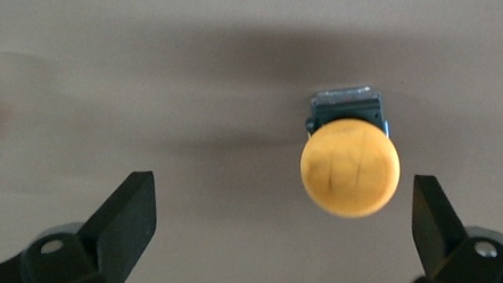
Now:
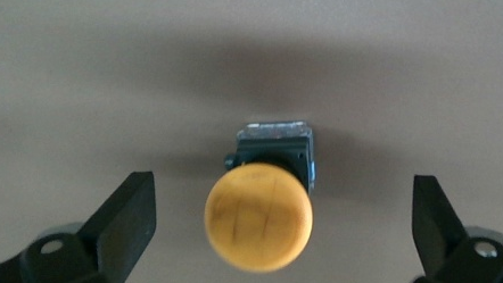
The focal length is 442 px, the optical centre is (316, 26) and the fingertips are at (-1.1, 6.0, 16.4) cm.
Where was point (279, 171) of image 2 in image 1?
[365, 124]
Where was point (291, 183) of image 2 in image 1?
[378, 134]
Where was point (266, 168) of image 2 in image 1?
[354, 122]
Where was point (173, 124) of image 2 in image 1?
[249, 100]
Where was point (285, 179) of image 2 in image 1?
[372, 130]
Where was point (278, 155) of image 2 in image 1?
[355, 115]
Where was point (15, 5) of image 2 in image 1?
out of view
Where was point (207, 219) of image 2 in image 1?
[304, 172]
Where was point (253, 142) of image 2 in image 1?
[328, 107]
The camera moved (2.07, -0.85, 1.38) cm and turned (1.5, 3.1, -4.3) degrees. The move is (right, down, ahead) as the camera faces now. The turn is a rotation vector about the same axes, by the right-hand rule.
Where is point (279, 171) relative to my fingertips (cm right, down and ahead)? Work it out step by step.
Same point in image 1: (365, 124)
Lens distortion: small
Corrected for the turn = (365, 124) rotated by (-1.5, -3.1, 4.3) degrees = (333, 138)
Shift in x = 333 − 279 = 54 px
Pixels from centre = 333 − 316 = 17 px
Depth = (focal length × move right − pixels from centre × move ahead) / shift = (442 × 2.07 − 17 × 1.38) / 54 = (914.94 − 23.46) / 54 = 891.48 / 54 = 16.5 cm
Right of the camera = (x − centre x) × depth / focal length = (279 − 316) × 16.5 / 442 = -1.4 cm
Down from the camera = (y − centre y) × depth / focal length = (171 − 26) × 16.5 / 442 = 5.4 cm
From the fingertips = (right, down, depth) − fingertips = (-1.4, 5.4, 16.5) − (-1.1, 6.0, 16.4) = (-0.3, -0.6, 0.1) cm
Between the fingers? yes
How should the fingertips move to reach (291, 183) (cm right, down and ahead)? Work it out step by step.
Same point in image 1: (378, 134)
Lens distortion: small
Corrected for the turn = (378, 134) rotated by (-1.5, -3.1, 4.3) degrees = (345, 149)
Shift in x = 345 − 291 = 54 px
Pixels from centre = 345 − 316 = 29 px
Depth = (focal length × move right − pixels from centre × move ahead) / shift = (442 × 2.07 − 29 × 1.38) / 54 = (914.94 − 40.02) / 54 = 874.92 / 54 = 16.2 cm
Right of the camera = (x − centre x) × depth / focal length = (291 − 316) × 16.2 / 442 = -0.9 cm
Down from the camera = (y − centre y) × depth / focal length = (183 − 26) × 16.2 / 442 = 5.8 cm
From the fingertips = (right, down, depth) − fingertips = (-0.9, 5.8, 16.2) − (-1.1, 6.0, 16.4) = (0.2, -0.2, -0.2) cm
Between the fingers? yes
